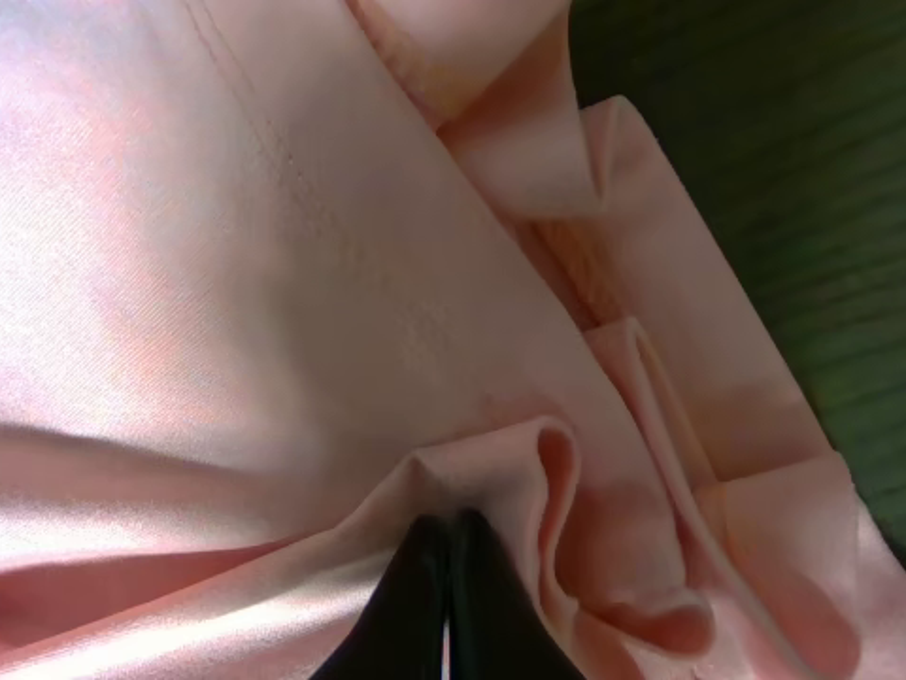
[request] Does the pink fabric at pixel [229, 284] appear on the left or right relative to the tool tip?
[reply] left
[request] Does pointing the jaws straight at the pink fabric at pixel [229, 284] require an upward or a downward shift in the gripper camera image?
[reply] up
